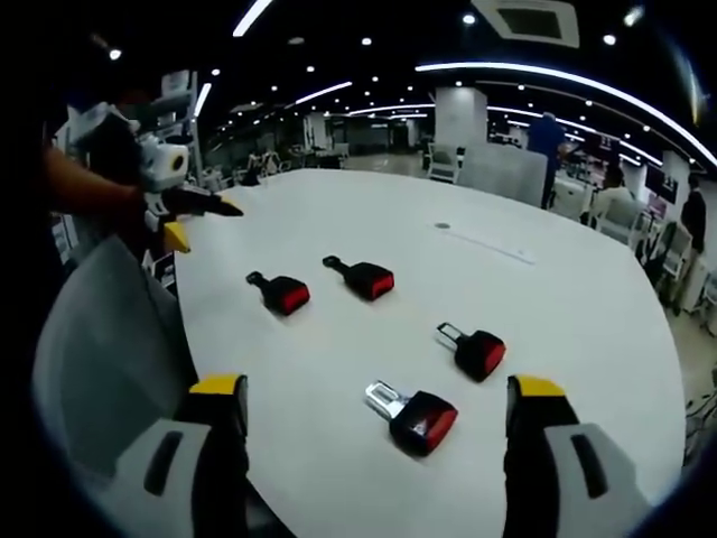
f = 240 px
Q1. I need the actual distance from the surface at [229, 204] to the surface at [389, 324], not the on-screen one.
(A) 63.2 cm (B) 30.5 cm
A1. (B)

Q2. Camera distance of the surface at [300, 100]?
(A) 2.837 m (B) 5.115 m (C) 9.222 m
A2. (B)

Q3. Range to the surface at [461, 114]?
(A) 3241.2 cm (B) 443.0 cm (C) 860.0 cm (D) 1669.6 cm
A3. (B)

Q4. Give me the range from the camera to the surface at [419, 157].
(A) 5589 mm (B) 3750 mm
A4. (A)

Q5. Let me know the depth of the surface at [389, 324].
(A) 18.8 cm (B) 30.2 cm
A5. (B)

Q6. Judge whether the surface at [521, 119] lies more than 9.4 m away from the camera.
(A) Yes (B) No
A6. (B)

